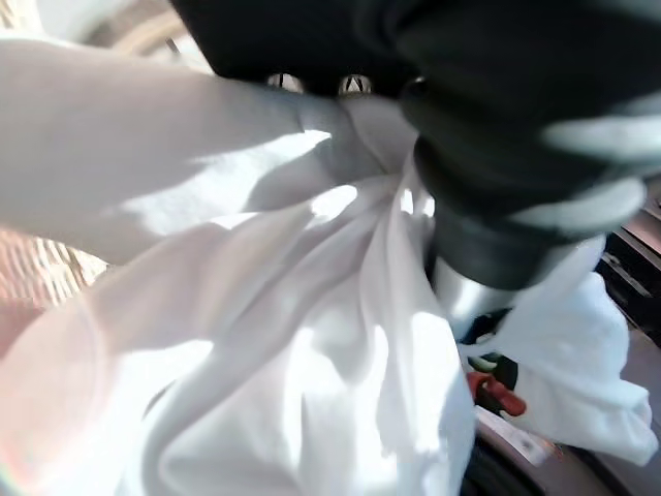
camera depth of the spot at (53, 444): 9.9cm
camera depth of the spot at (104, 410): 10.0cm
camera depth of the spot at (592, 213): 6.9cm
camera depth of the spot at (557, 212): 7.0cm
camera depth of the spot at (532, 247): 7.9cm
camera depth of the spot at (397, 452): 8.3cm
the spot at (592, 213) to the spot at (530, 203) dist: 1.3cm
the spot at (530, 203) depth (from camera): 6.9cm
